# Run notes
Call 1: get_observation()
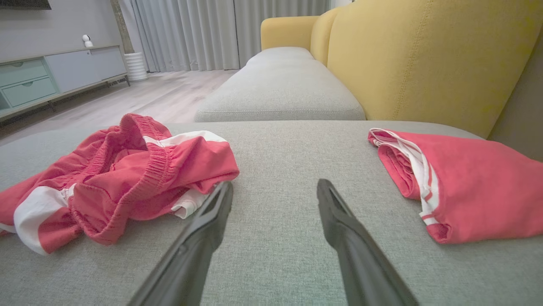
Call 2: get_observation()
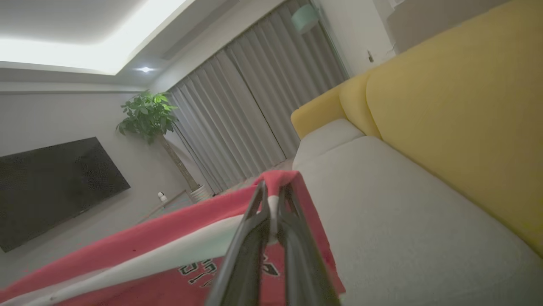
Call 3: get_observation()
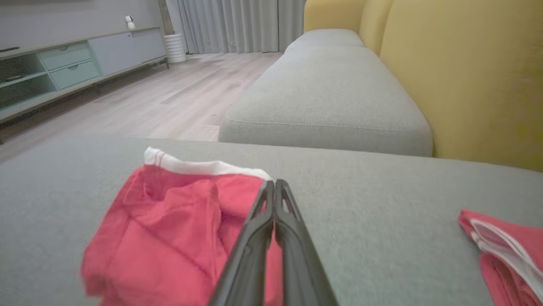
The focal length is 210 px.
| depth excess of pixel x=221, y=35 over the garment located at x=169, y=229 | 328 centimetres. |
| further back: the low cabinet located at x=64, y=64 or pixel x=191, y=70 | Pixel x=191, y=70. |
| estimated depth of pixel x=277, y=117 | 55 centimetres. |
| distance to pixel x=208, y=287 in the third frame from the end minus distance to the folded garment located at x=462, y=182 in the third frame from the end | -5 centimetres. |
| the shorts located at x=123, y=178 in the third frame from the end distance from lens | 19 centimetres. |
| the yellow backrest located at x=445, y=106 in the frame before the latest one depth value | 47 centimetres. |
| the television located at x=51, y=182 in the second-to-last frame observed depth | 183 centimetres. |
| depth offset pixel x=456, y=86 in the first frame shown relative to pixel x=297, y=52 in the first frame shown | -140 centimetres. |
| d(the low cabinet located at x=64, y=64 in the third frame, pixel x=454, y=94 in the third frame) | 255 centimetres. |
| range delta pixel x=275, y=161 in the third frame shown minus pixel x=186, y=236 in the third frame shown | 16 centimetres. |
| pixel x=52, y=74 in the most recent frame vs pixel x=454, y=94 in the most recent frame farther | Pixel x=52, y=74 in the most recent frame. |
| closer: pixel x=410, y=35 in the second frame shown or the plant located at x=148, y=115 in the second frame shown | Pixel x=410, y=35 in the second frame shown. |
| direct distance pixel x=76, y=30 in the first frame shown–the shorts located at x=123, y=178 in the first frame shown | 337 centimetres. |
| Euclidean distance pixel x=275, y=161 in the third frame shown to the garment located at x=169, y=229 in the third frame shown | 19 centimetres. |
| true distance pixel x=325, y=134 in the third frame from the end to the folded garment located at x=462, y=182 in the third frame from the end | 20 centimetres. |
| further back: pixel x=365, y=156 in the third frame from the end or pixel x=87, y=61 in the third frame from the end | Pixel x=87, y=61 in the third frame from the end. |
